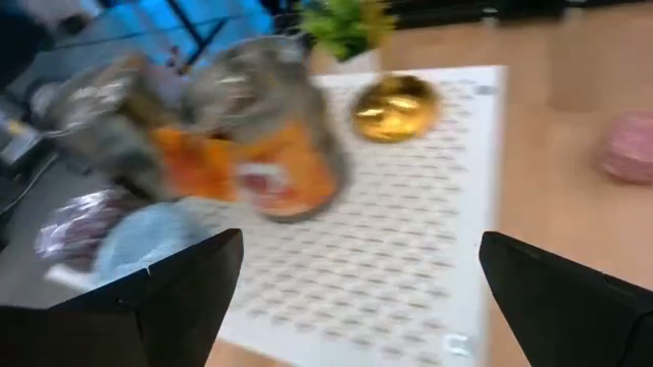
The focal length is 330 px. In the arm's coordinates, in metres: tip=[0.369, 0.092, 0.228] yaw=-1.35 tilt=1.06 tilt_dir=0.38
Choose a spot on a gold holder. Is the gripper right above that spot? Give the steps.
Gold holder: pixel (396, 105)
Spot straight below the gripper: (393, 320)
Gap right in the picture: about 0.024 m
Gap up in the picture: about 0.143 m
Picture right, in the arm's axes = (cos(yaw), sin(yaw)) = (cos(-1.35), sin(-1.35)) = (0.219, -0.976)
Picture up, in the arm's axes = (-sin(yaw), cos(yaw)) = (0.976, 0.219)
Move = gap right * picture right + gap up * picture up = 0.024 * (0.219, -0.976) + 0.143 * (0.976, 0.219) = (0.145, 0.008) m
Target = tip + move = (0.369, 0.092) + (0.145, 0.008) = (0.514, 0.100) m
Distance to move = sqrt(0.145^2 + 0.008^2) = 0.145 m
Lined up (within 0.02 m)? 0.145 >= 0.02, so no
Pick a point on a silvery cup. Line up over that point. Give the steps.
Silvery cup: pixel (264, 133)
Spot straight below the gripper: (393, 320)
Gap right in the picture: about -0.041 m
Gap up in the picture: about 0.068 m
Picture right, in the arm's axes = (cos(yaw), sin(yaw)) = (cos(-1.35), sin(-1.35)) = (0.219, -0.976)
Picture up, in the arm's axes = (-sin(yaw), cos(yaw)) = (0.976, 0.219)
Move = gap right * picture right + gap up * picture up = -0.041 * (0.219, -0.976) + 0.068 * (0.976, 0.219) = (0.057, 0.055) m
Target = tip + move = (0.369, 0.092) + (0.057, 0.055) = (0.426, 0.147) m
Distance to move = sqrt(0.057^2 + 0.055^2) = 0.079 m
Lined up before moving (within 0.02 m)? 0.079 >= 0.02, so no
